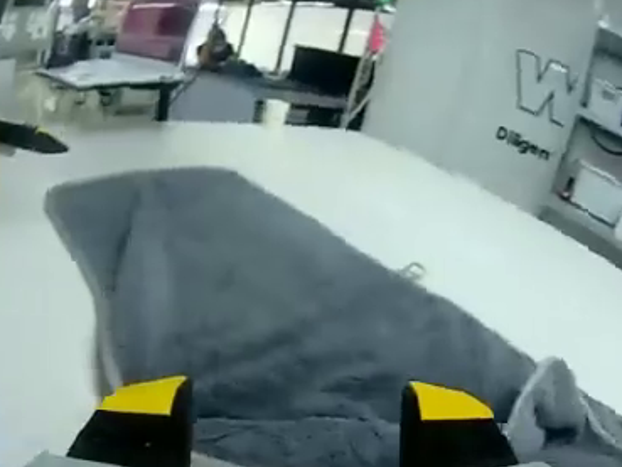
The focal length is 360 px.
What's the range from the camera to the spot at (343, 186)? Tell me briefly.
It's roughly 68.2 cm from the lens.

Compute the depth of the spot at (86, 452) in camera coordinates. Tell me briefly.
Roughly 6.1 cm from the viewpoint.

At what distance from the camera does the spot at (289, 98) appear? Tell me briefly.
263.2 cm or so.

How far away from the viewer does the spot at (56, 294) sit? Tell me briefly.
It's about 24.2 cm away.

Depth to the spot at (514, 253), please. Tell me briefly.
Close to 60.4 cm.

Which sits in front relative to the camera, the spot at (302, 93) or the spot at (349, 267)? Tell me briefly.
Going with the spot at (349, 267).

What's the distance between the spot at (56, 294) and the spot at (289, 98)? Tell me briefly.
I get 263.2 cm.

